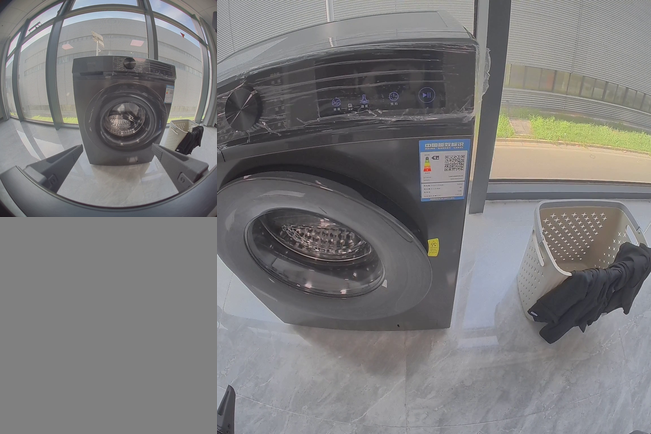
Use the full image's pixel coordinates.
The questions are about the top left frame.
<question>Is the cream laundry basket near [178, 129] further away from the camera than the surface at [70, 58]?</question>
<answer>no</answer>
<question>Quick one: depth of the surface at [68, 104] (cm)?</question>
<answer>That's 111.2 centimeters.</answer>
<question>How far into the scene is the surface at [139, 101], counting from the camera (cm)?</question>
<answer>Roughly 34.2 centimeters.</answer>
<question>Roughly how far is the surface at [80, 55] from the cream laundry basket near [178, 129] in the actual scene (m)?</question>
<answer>It comes to 1.441 meters.</answer>
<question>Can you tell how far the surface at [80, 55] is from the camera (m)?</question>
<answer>The surface at [80, 55] sits about 0.866 meters away.</answer>
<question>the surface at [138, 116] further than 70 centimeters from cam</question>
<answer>no</answer>
